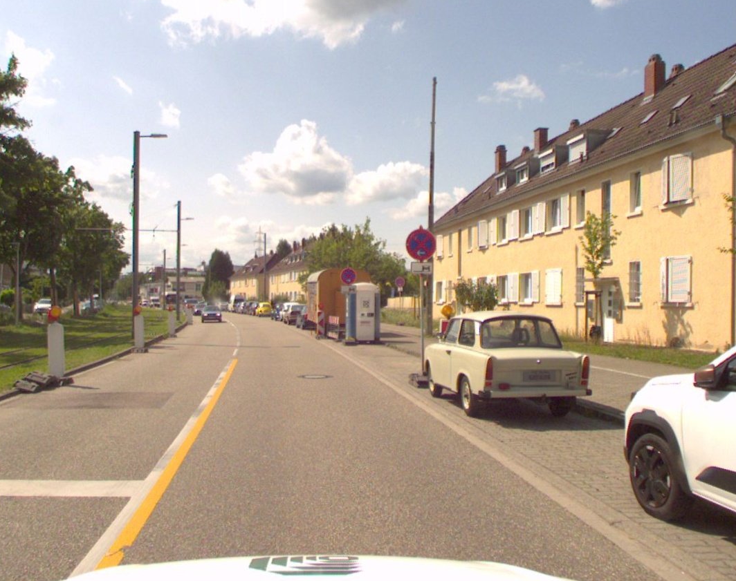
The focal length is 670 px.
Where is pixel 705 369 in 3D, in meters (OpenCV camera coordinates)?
(2.04, 0.48, 4.39)

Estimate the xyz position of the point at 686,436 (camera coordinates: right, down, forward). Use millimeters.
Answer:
(2037, 948, 4628)

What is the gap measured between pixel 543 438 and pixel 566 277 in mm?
20603

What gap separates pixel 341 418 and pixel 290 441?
1.76 m

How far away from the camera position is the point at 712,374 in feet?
14.4

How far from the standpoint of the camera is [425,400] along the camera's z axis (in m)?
10.7

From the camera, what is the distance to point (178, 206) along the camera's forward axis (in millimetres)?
54941

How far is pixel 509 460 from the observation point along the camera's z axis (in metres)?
6.71

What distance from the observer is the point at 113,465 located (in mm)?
6207

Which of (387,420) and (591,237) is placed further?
(591,237)

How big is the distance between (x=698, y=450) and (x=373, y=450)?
329 centimetres

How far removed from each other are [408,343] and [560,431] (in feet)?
53.9

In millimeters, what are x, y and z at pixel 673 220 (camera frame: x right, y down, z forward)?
(8838, -2030, 21061)

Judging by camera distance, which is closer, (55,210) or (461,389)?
(461,389)

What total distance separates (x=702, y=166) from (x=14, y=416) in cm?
1855

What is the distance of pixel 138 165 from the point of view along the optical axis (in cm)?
2719

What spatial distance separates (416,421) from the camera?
8819mm

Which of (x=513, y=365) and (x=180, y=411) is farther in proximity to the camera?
(x=180, y=411)

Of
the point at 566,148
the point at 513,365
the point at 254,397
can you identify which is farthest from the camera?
the point at 566,148

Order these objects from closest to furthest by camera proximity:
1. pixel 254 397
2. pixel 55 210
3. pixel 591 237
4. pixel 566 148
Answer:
pixel 254 397
pixel 591 237
pixel 566 148
pixel 55 210

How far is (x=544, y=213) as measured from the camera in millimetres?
29313

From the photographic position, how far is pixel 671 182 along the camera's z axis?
21.1m

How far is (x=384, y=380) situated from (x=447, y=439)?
616 cm
